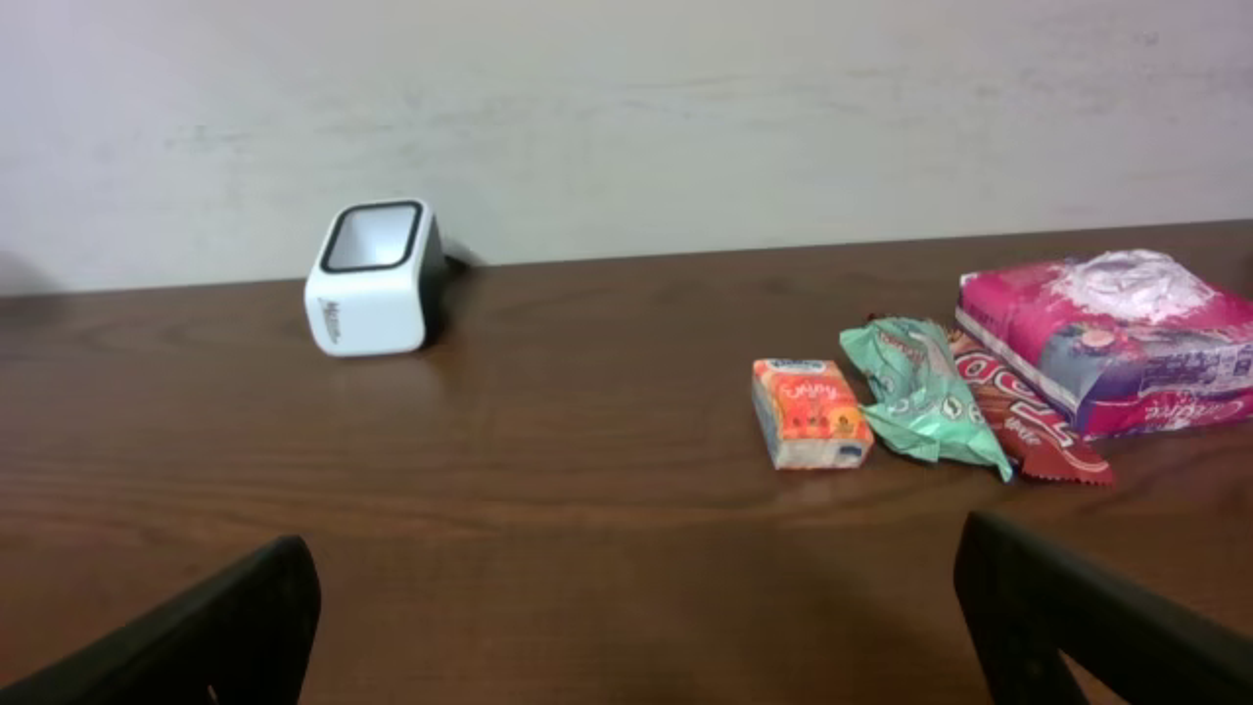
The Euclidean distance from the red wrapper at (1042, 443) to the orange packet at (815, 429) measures 11.3 centimetres.
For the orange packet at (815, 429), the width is 5.5 centimetres.
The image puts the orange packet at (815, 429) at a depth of 33.8 centimetres.
